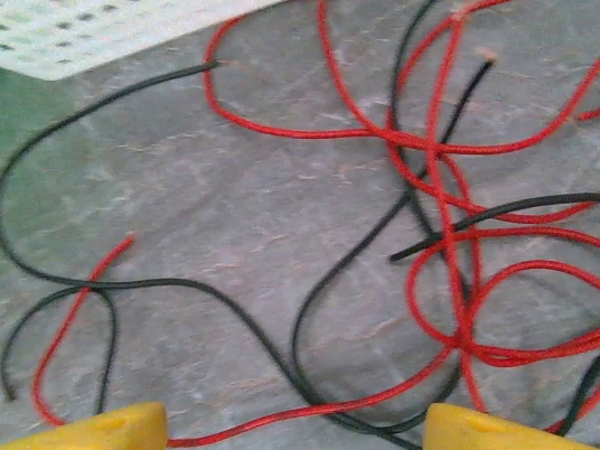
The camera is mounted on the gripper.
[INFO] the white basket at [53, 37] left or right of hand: Left
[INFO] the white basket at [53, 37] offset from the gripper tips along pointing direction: 0.142 meters
